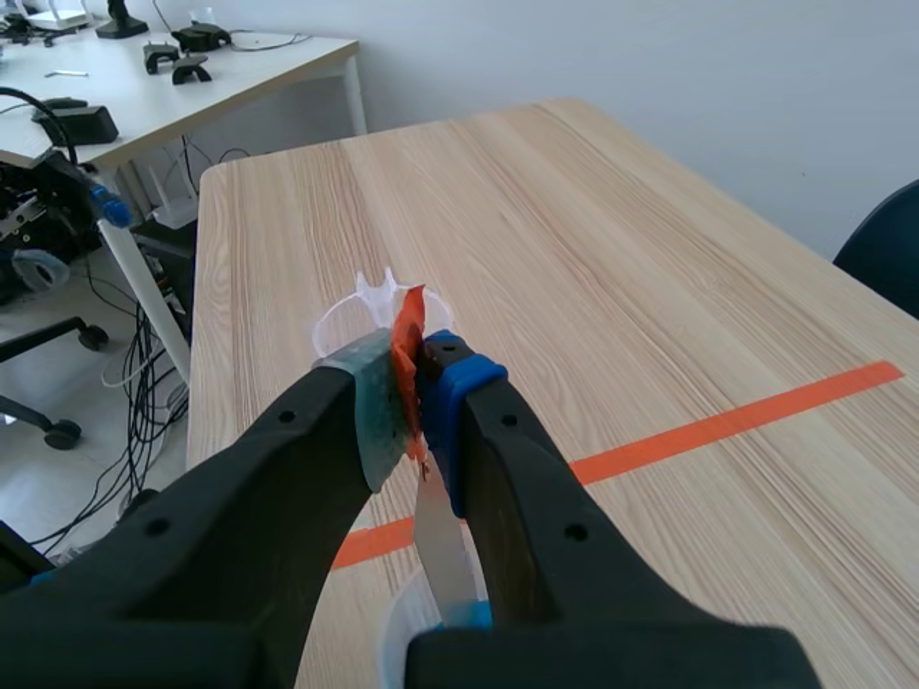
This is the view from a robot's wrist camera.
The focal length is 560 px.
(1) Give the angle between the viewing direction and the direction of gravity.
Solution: 48°
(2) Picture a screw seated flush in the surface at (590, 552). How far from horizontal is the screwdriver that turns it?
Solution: 69°
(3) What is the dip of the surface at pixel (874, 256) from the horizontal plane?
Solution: 70°
